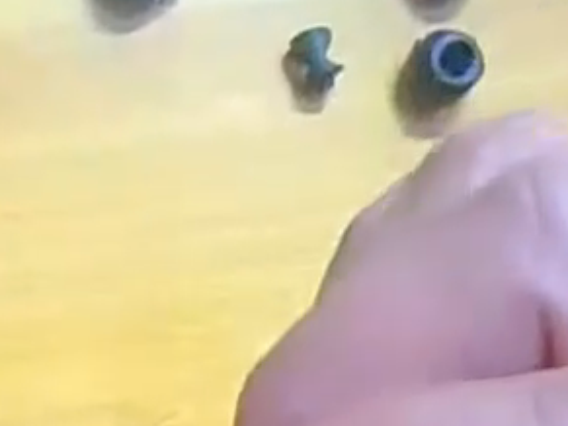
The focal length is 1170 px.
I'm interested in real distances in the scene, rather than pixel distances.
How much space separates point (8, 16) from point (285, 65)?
60 mm

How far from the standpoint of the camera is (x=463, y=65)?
25.5cm

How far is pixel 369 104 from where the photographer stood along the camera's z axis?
26.4cm

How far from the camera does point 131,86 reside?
248 mm

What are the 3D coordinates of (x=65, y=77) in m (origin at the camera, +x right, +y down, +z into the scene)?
(-0.046, -0.029, 0.245)

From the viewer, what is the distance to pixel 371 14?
26.7cm

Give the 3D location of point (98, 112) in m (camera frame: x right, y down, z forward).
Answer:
(-0.039, -0.021, 0.246)

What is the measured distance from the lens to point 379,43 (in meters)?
0.27

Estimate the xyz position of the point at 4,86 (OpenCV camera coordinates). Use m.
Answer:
(-0.059, -0.027, 0.243)

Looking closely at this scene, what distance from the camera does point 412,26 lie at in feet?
0.88

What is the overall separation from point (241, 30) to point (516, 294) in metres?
0.17

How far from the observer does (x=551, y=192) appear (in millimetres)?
102

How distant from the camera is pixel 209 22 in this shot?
0.842 ft

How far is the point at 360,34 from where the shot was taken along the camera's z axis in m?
0.27

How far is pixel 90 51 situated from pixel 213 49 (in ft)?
0.09
